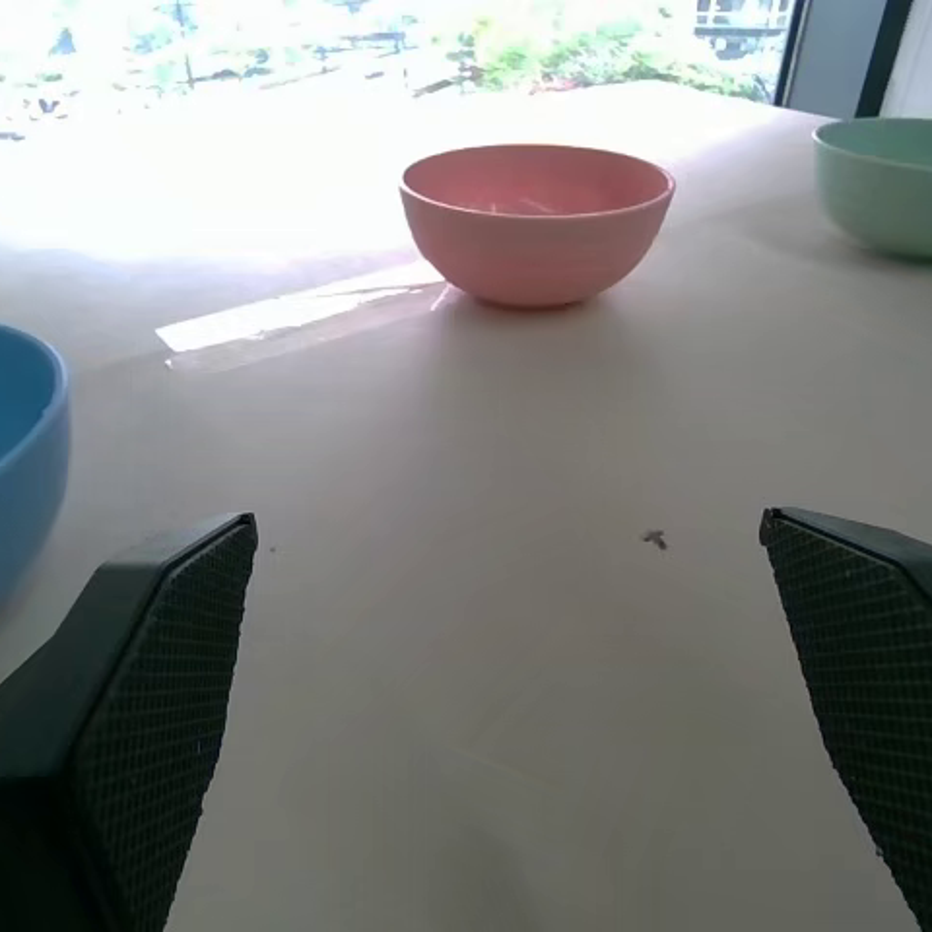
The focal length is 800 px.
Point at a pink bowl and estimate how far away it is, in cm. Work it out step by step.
Location: (482, 222)
Edge pixels: (410, 226), (659, 226)
Apparent size = 659 - 410 = 249 px
Real size ≈ 11.1 cm
Distance from the camera = focal length × real size / apparent size = 800 × 11.1 / 249 = 35.7 cm
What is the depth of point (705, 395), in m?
0.32
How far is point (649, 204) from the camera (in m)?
0.34
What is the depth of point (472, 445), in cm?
29.2
